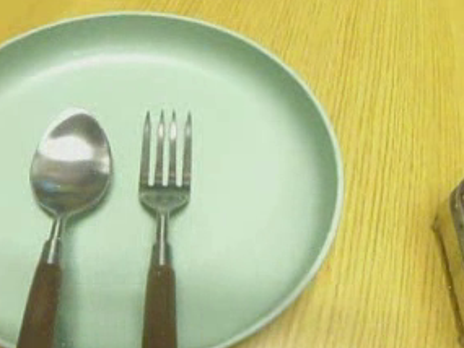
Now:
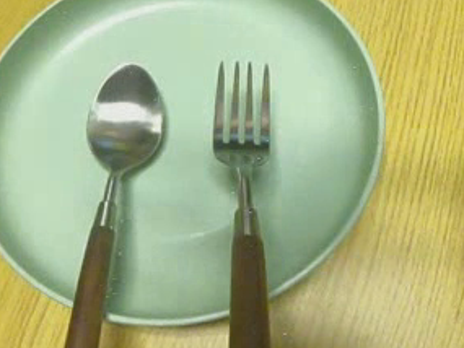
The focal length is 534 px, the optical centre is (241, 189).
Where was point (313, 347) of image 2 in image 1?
out of view
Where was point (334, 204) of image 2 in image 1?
[294, 249]
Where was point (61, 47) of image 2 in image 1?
[5, 90]
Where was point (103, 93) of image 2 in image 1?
[50, 136]
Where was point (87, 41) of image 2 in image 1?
[33, 86]
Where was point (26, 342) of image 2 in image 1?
out of view
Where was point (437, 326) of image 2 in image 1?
out of view
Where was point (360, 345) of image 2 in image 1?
out of view
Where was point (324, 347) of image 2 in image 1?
out of view
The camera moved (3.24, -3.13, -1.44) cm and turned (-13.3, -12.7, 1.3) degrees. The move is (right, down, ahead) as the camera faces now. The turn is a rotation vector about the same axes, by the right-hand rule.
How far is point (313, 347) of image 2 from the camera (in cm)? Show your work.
In image 1: out of view, so can't triangulate
Estimated depth ≈ 22.7 cm
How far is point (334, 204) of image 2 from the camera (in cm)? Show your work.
In image 1: (294, 249)
Lens distortion: too large to triangulate
Estimated depth ≈ 23.4 cm
